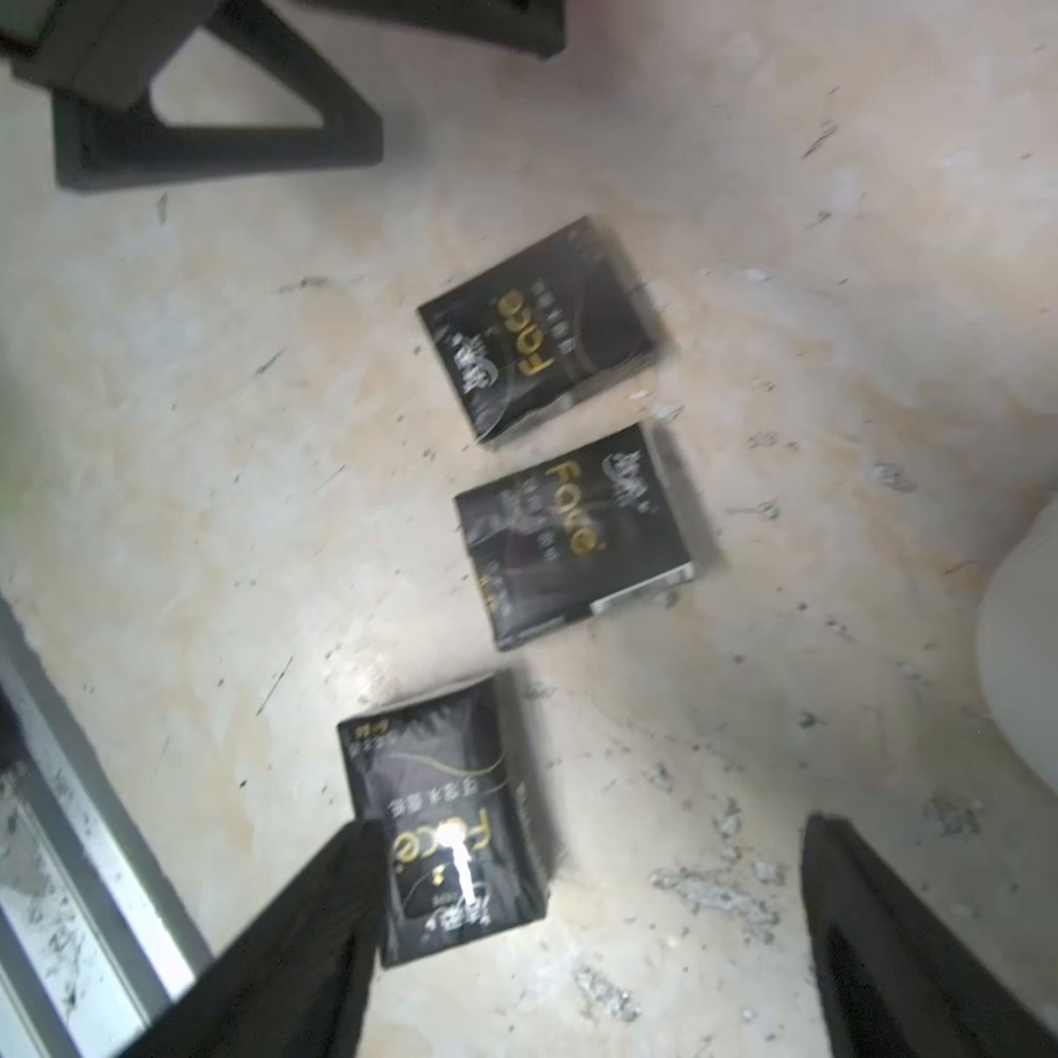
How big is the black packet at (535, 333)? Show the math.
Physical size ≈ 5.9 cm
Endpoints: (451, 379), (624, 285)
Size in the image = √((624 - 451)² + (379 - 285)²) = 197 px
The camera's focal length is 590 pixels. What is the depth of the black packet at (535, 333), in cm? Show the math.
Depth = focal length × physical size / size in the image = 590 × 5.9 / 197 = 17.7 cm
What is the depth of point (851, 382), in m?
0.197
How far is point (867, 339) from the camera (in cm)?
19.9
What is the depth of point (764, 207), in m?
0.207
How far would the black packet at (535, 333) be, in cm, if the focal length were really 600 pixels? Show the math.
Depth = focal length × physical size / size in the image = 600 × 5.9 / 197 = 18.0 cm
